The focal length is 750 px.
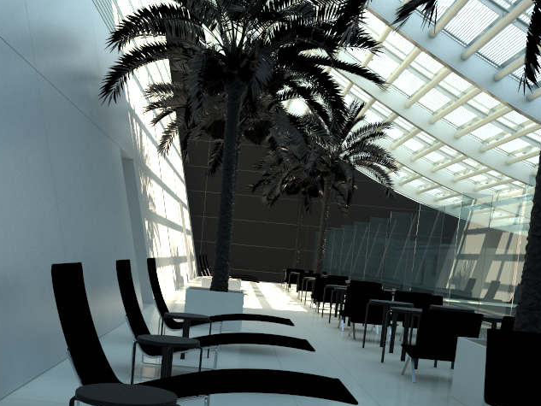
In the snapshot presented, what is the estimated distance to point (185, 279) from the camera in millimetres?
27940

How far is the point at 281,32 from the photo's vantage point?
12711 millimetres

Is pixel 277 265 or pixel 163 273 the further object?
pixel 277 265

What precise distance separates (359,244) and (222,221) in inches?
456

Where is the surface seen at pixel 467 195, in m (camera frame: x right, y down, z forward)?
(3.26, -0.09, 12.85)

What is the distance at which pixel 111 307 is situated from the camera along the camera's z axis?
37.1 ft

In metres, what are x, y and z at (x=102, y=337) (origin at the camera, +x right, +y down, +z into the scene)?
(-2.32, 1.84, 10.10)

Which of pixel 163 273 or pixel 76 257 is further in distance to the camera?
pixel 163 273

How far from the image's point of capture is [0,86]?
724 centimetres

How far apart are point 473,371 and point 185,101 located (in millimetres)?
12341

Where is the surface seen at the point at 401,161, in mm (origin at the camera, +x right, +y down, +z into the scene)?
(5315, -1584, 31738)

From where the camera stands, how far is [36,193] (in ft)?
25.9

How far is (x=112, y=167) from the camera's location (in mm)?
13673

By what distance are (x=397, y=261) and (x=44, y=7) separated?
36.5ft

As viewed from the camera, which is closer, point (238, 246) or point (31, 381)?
point (31, 381)

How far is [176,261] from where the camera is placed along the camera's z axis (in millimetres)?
25084

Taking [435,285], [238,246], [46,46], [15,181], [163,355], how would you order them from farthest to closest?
[238,246] > [435,285] > [46,46] > [15,181] > [163,355]

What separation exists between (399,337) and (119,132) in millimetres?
6890

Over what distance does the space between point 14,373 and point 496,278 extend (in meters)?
8.31

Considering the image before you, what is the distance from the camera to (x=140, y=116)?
20167 mm

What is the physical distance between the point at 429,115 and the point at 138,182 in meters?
11.8

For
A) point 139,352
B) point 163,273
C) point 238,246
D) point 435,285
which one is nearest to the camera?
point 139,352

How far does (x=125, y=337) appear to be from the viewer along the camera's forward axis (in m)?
10.3
